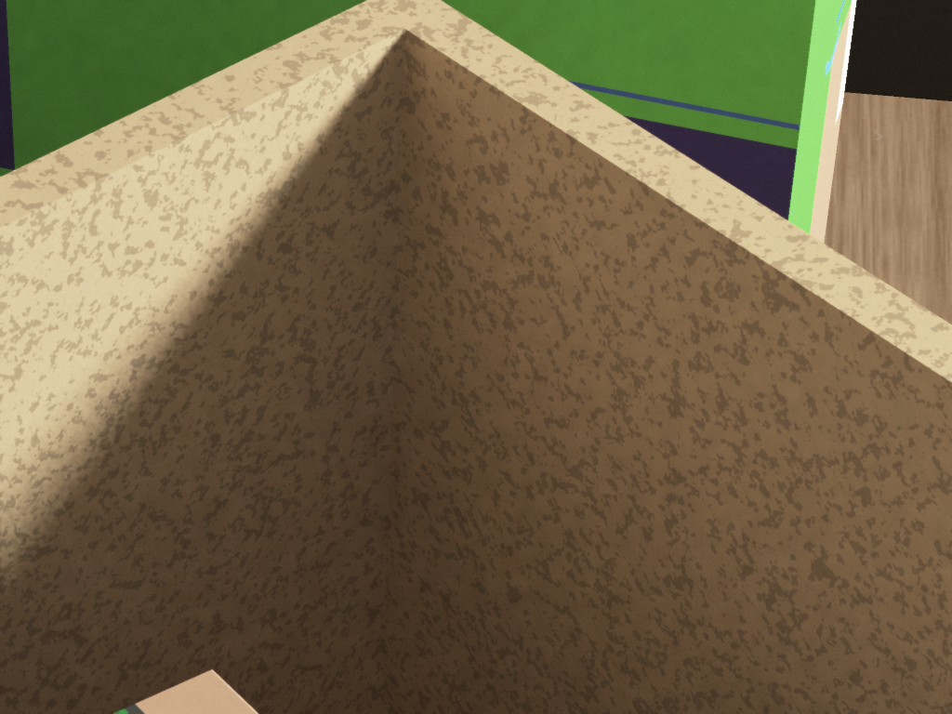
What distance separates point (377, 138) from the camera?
about 52.8 cm

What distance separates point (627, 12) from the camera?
about 57.4 cm

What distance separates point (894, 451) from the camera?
about 47.7 cm

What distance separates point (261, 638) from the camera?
about 57.4 cm

